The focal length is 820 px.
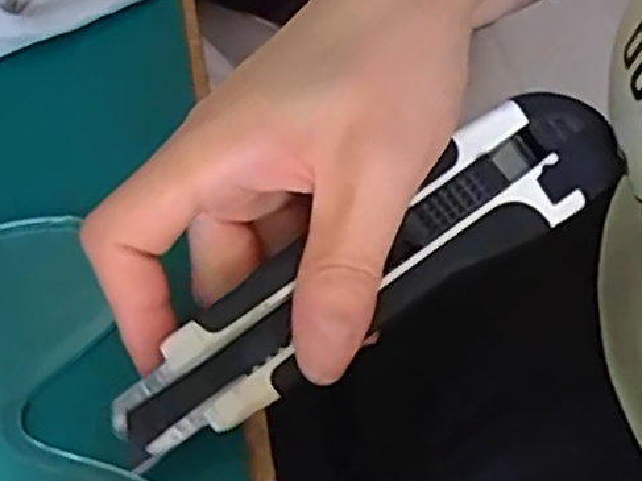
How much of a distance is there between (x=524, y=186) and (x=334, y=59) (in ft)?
0.228

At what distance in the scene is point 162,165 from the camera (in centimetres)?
21.2

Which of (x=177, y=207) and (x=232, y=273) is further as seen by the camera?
(x=232, y=273)

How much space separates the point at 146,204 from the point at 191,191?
0.012 meters

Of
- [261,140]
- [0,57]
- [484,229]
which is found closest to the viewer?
[261,140]

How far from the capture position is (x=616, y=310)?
0.969ft

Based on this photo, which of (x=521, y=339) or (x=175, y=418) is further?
(x=521, y=339)

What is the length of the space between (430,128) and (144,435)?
108 millimetres

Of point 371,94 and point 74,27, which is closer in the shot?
point 371,94

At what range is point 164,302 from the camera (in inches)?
8.60

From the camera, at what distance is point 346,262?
208mm

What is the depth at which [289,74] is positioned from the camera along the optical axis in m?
0.211

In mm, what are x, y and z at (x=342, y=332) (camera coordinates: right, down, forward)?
(5, 23, 210)

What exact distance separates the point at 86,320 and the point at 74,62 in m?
0.124

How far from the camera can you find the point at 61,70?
1.031 ft

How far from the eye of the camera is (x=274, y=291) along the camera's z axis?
0.720ft

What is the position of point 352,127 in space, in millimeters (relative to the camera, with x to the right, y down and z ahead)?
(8, -29, 207)

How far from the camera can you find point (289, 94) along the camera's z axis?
20.6 cm

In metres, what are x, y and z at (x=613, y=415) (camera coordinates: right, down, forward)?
(0.106, 0.064, 0.310)

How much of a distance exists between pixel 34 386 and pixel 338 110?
117mm

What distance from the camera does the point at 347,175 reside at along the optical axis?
208mm

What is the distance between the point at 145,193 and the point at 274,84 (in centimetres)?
4.4

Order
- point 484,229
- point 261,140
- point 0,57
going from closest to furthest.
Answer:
point 261,140, point 484,229, point 0,57
